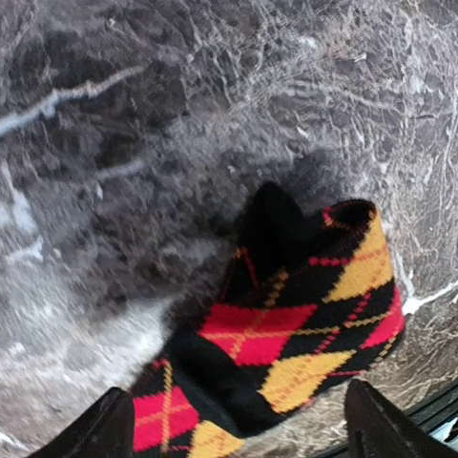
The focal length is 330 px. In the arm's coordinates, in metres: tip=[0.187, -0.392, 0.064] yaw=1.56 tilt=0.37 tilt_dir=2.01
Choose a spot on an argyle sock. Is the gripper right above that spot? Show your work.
Argyle sock: pixel (304, 315)
Going straight down, the gripper lands at: (205, 337)
Offset right in the picture ≈ 0.034 m
Offset up in the picture ≈ 0.011 m
Picture right, in the arm's axes = (cos(yaw), sin(yaw)) = (cos(1.56), sin(1.56)) = (0.011, 1.000)
Picture up, in the arm's axes = (-sin(yaw), cos(yaw)) = (-1.000, 0.011)
Move = offset right × picture right + offset up × picture up = 0.034 × (0.011, 1.000) + 0.011 × (-1.000, 0.011) = (-0.011, 0.034) m
Goal = tip + move = (0.187, -0.392) + (-0.011, 0.034) = (0.176, -0.358) m
Length of the move = √((-0.011)² + 0.034²) = 0.036 m
Lined up (within 0.02 m)? 0.036 ≥ 0.02, so no
